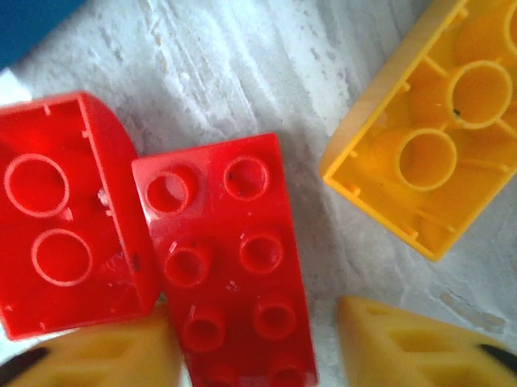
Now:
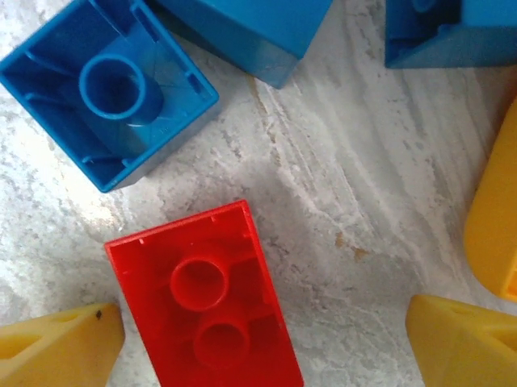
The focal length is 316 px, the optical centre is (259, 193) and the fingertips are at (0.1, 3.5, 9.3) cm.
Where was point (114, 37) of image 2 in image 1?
out of view
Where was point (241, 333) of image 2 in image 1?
[86, 246]
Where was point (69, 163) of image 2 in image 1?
out of view
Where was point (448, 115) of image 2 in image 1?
[367, 19]
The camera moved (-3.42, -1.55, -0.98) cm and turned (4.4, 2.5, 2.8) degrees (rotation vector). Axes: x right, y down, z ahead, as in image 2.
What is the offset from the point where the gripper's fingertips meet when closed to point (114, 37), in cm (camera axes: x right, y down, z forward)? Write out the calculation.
Match in image 1: out of view, so can't triangulate
Depth by eye ≈ 7.6 cm
Right of the camera = (x − centre x) × depth ÷ focal length = (114 − 259) × 7.6 ÷ 316 = -3.5 cm
Down from the camera = (y − centre y) × depth ÷ focal length = (37 − 193) × 7.6 ÷ 316 = -3.8 cm
Offset = (right, down, depth) − fingertips = (-3.5, -3.8, 7.6) − (0.1, 3.5, 9.3) = (-3.6, -7.3, -1.7) cm
Is that point where the fingertips would close? no
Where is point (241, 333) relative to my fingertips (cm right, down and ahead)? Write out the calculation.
Match in image 1: (86, 246)
Lens distortion: small
With the camera's turn undone = (86, 246) rotated by (-4.4, -2.5, -2.8) degrees = (68, 282)
Parallax in x = 68 − 241 = -173 px
Pixels from centre = 68 − 259 = -191 px
Depth = (focal length × move right − pixels from centre × move ahead) ÷ parallax = (316 × (-3.42) − (-191) × (-0.98)) ÷ (-173) = (-1080.72 − 187.18) ÷ (-173) = -1267.9 ÷ (-173) = 7.3 cm
Right of the camera = (x − centre x) × depth ÷ focal length = (241 − 259) × 7.3 ÷ 316 = -0.4 cm
Down from the camera = (y − centre y) × depth ÷ focal length = (333 − 193) × 7.3 ÷ 316 = 3.2 cm
Offset = (right, down, depth) − fingertips = (-0.4, 3.2, 7.3) − (0.1, 3.5, 9.3) = (-0.5, -0.3, -2.0) cm
Is that point where the fingertips would close? maybe
